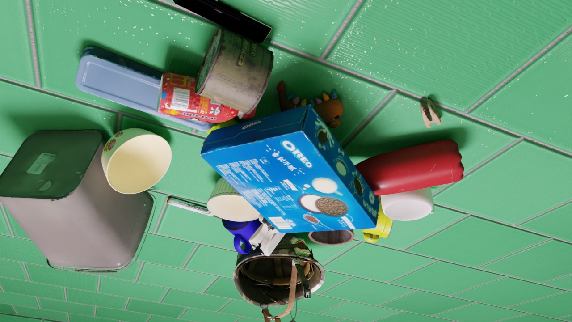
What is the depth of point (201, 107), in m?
0.560
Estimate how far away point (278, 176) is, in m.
0.623
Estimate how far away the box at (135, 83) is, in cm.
62.2
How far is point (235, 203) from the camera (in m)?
0.810
